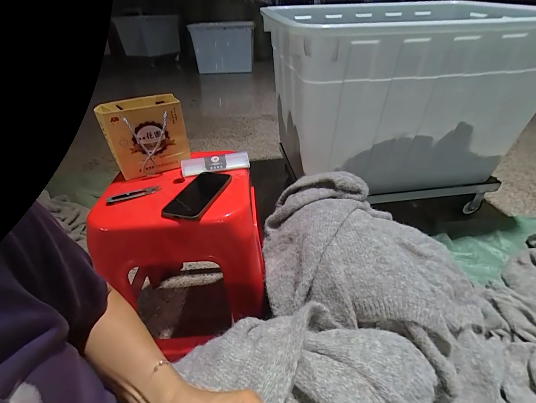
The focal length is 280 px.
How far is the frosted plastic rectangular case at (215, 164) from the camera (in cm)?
63.7
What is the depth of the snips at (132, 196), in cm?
56.1
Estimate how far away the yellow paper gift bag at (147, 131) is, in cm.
62.7
